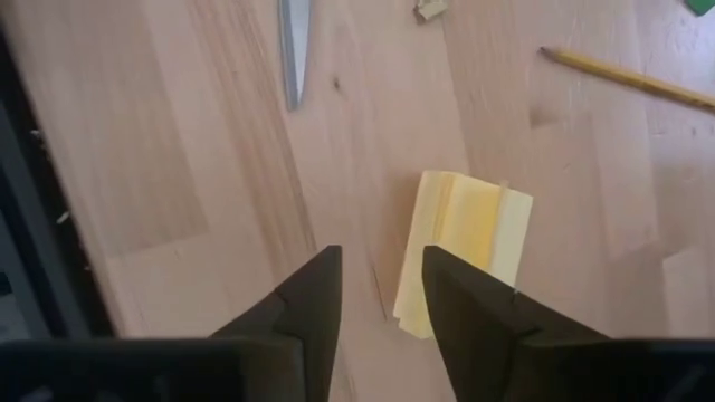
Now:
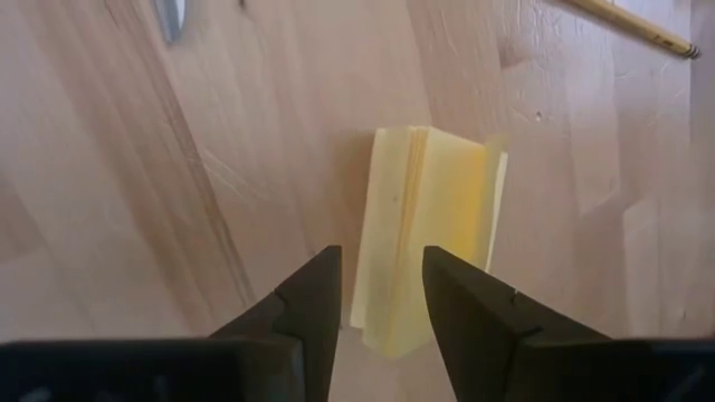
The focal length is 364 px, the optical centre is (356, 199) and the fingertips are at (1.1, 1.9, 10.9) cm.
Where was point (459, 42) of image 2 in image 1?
[495, 109]
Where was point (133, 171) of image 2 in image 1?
[259, 189]
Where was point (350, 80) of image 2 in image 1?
[408, 137]
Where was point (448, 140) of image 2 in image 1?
[471, 182]
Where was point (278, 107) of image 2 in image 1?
[355, 153]
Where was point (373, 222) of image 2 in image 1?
[417, 240]
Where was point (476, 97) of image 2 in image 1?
[508, 151]
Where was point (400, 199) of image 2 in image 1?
[433, 224]
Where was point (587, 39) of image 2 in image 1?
[619, 104]
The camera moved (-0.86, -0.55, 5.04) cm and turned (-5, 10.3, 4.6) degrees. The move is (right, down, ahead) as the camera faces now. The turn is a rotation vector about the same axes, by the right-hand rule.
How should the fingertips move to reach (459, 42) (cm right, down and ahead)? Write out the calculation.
Same point in image 1: (495, 109)
Lens distortion: small
With the camera's turn undone = (495, 109) rotated by (5, -10.3, -4.6) degrees = (418, 72)
Disparity in x = 418 − 459 = -41 px
Pixels from centre = 418 − 356 = 62 px
Depth = (focal length × move right − pixels from centre × move ahead) / disparity = (364 × (-0.86) − 62 × 5.04) / (-41) = (-313.04 − 312.48) / (-41) = -625.52 / (-41) = 15.3 cm
Right of the camera = (x − centre x) × depth / focal length = (459 − 356) × 15.3 / 364 = 4.3 cm
Down from the camera = (y − centre y) × depth / focal length = (42 − 199) × 15.3 / 364 = -6.6 cm
From the fingertips = (right, down, depth) − fingertips = (4.3, -6.6, 15.3) − (1.1, 1.9, 10.9) = (3.2, -8.5, 4.4) cm
Is that point where the fingertips would close? no
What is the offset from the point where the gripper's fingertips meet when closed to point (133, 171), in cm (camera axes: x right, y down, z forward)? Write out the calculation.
Same point in image 1: (259, 189)
Lens distortion: small
With the camera's turn undone = (259, 189) rotated by (5, -10.3, -4.6) degrees = (182, 166)
Disparity in x = 182 − 133 = 49 px
Pixels from centre = 182 − 356 = -174 px
Depth = (focal length × move right − pixels from centre × move ahead) / disparity = (364 × (-0.86) − (-174) × 5.04) / 49 = (-313.04 − (-876.96)) / 49 = 563.92 / 49 = 11.5 cm
Right of the camera = (x − centre x) × depth / focal length = (133 − 356) × 11.5 / 364 = -7.0 cm
Down from the camera = (y − centre y) × depth / focal length = (171 − 199) × 11.5 / 364 = -0.9 cm
From the fingertips = (right, down, depth) − fingertips = (-7.0, -0.9, 11.5) − (1.1, 1.9, 10.9) = (-8.1, -2.8, 0.6) cm
Is that point where the fingertips would close? no
